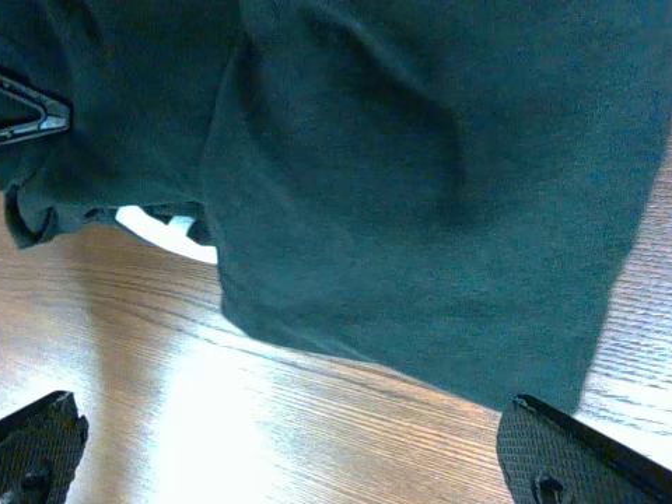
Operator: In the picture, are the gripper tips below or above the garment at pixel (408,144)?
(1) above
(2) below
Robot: 2
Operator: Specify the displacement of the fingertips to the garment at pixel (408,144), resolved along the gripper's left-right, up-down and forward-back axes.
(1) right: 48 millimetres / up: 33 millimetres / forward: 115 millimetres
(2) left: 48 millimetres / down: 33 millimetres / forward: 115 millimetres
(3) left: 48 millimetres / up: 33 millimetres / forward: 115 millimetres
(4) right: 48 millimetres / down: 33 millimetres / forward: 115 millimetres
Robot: 1
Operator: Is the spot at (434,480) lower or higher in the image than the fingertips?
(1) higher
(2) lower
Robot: 2
